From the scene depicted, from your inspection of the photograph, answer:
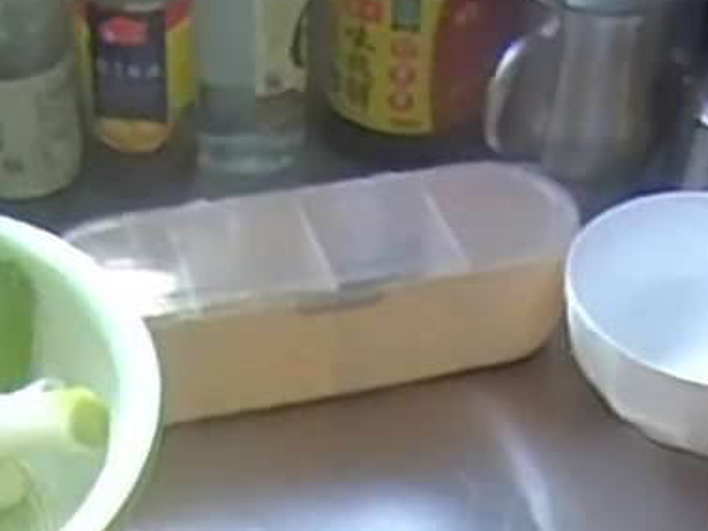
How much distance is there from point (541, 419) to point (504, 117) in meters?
0.179

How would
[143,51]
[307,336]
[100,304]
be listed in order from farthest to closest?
[143,51]
[307,336]
[100,304]

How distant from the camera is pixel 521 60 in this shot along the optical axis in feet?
2.612

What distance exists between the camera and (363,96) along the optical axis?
87.2 cm

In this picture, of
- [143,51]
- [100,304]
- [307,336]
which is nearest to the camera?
[100,304]

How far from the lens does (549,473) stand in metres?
0.715

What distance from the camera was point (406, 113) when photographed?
2.848ft

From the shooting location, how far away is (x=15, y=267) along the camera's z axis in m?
0.657

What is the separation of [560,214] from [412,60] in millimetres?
162

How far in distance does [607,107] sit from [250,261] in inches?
9.97

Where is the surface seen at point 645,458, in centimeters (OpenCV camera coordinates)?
(13.9, 9.2, 70.8)

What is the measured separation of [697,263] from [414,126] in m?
0.208

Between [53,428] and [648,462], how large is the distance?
28.4 centimetres

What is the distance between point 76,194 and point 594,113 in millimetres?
303

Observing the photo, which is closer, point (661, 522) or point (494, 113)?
point (661, 522)

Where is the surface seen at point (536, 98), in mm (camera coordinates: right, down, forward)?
(103, -94, 840)

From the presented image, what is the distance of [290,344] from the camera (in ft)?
2.255

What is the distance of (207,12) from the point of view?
2.752 ft

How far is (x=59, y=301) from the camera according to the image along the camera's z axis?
0.640m

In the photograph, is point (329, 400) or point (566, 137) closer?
point (329, 400)

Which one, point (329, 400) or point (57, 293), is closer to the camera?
point (57, 293)

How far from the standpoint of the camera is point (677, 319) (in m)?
0.739

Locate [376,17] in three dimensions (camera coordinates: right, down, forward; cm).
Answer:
(1.3, -14.0, 83.6)
